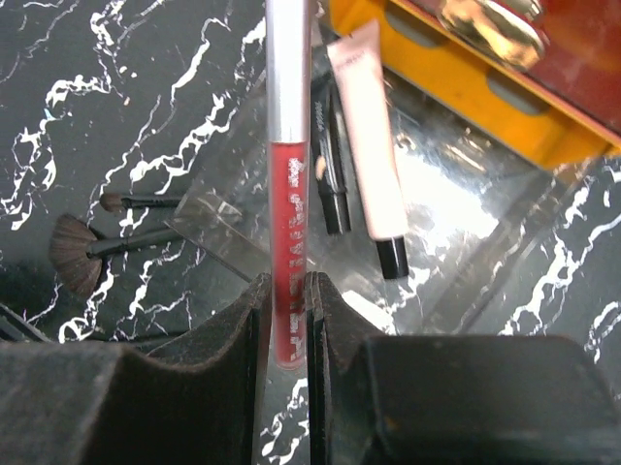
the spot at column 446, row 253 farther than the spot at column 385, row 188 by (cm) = 9.5
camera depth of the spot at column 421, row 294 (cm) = 32.3
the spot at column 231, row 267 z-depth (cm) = 33.8
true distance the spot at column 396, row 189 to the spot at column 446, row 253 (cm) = 12.0
